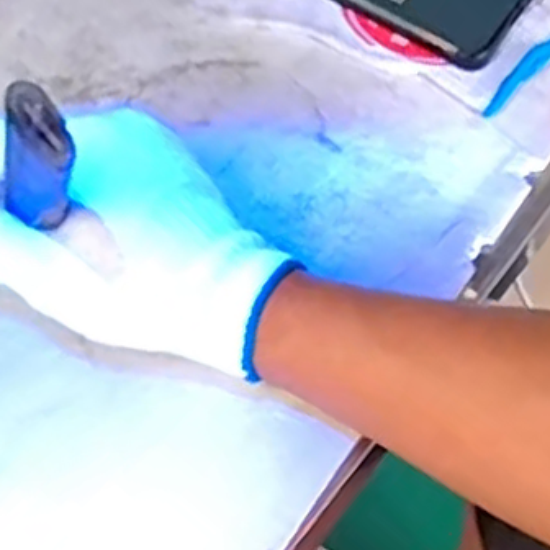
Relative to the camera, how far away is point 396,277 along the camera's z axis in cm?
47.0

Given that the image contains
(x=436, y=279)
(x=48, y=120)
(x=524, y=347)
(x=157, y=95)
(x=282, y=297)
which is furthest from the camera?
(x=157, y=95)

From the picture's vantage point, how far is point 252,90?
53.1 cm

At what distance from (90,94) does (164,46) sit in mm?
48

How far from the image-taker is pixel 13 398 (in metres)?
0.445

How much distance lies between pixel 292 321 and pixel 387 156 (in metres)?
0.146

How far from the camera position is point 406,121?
0.519 metres

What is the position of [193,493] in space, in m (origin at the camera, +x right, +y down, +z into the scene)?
(-0.035, 0.093, 0.420)

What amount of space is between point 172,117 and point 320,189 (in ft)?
0.279

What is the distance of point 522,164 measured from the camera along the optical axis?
1.658 feet

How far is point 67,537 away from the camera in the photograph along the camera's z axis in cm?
41.5

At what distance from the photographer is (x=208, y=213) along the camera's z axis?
420mm

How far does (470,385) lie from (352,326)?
2.04 inches

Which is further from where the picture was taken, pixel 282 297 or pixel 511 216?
pixel 511 216

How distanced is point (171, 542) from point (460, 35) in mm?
300

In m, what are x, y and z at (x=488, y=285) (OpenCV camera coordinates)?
(0.105, 0.005, 0.481)

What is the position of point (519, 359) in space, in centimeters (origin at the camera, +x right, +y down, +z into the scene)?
(9.0, 3.1, 35.8)

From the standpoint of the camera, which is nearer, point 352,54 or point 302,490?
point 302,490

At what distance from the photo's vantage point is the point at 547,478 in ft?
1.151

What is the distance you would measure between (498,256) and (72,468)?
0.742 ft

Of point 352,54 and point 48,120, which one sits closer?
point 48,120

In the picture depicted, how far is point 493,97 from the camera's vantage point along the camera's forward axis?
1.708 ft

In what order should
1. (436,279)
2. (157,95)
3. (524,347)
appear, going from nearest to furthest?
(524,347) → (436,279) → (157,95)
